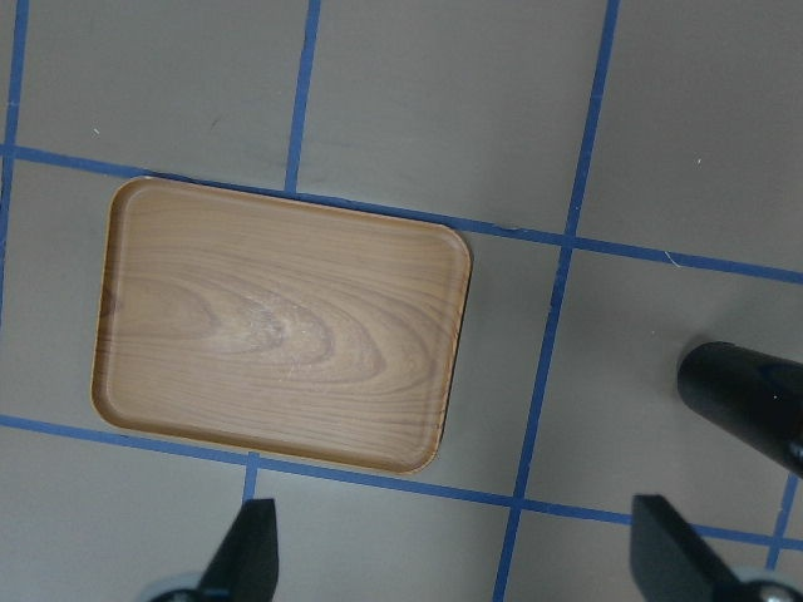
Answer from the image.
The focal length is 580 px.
How long is a straight line from the fingertips to the tray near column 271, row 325? (Unit: millimeters) Format: JSON
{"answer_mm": 376}
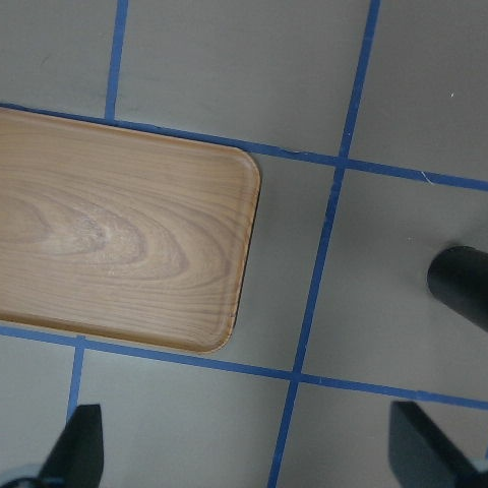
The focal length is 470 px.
How long is a straight line from the fingertips to the tray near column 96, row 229? (Unit: millimeters) Format: JSON
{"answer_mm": 371}
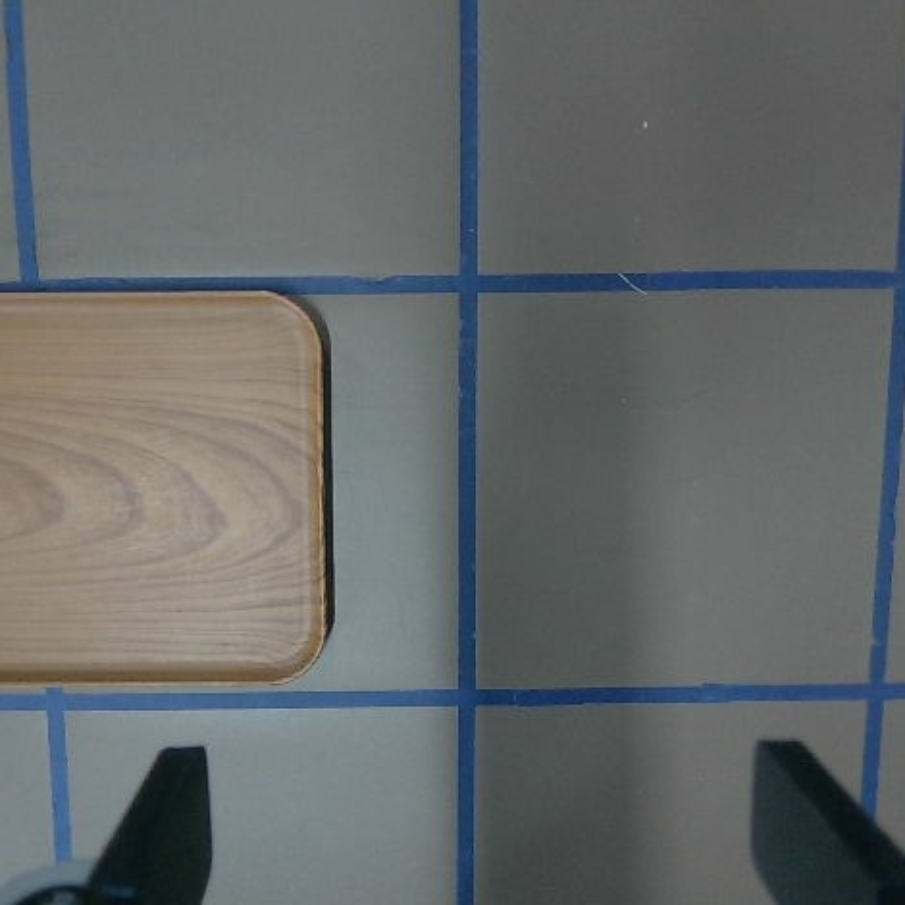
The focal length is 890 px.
How long is a straight line from the fingertips to the tray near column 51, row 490? (Unit: millimeters) Format: JSON
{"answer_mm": 410}
